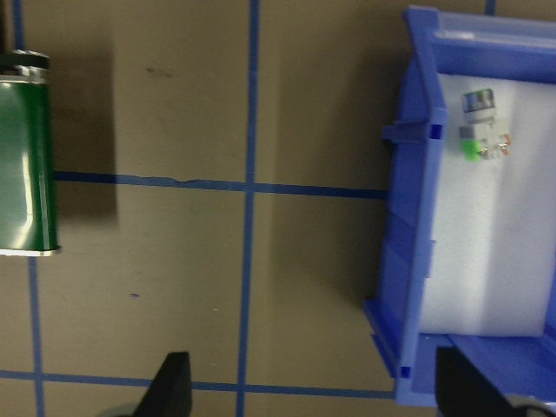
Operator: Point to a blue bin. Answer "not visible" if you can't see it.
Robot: (418, 260)
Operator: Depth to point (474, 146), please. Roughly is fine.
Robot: about 16 inches
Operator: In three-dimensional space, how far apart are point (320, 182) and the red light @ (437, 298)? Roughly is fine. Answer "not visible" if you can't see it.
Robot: not visible
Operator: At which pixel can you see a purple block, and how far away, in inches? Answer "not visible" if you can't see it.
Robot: not visible
